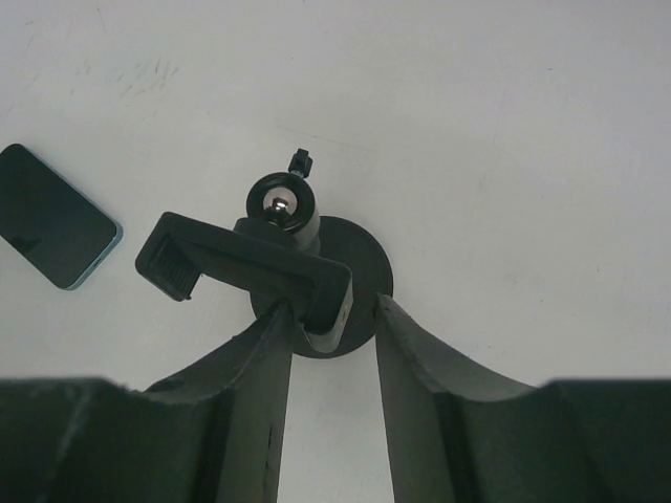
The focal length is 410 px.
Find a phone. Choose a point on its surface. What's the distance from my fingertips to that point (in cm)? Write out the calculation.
Where the fingertips would meet: pixel (333, 305), depth ≈ 14.9 cm
Phone: pixel (49, 222), depth ≈ 35.0 cm
Forward = object depth - fingertip depth = 35.0 - 14.9 = 20.1 cm
Right of the fingertips ≈ -24.7 cm
Down from the fingertips ≈ -4.7 cm
Distance = √(forward² + right² + down²) = √(20.1² + (-24.7)² + (-4.7)²) = 32.2 cm
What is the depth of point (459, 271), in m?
0.322
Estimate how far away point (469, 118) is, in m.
0.358
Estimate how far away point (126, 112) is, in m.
0.384
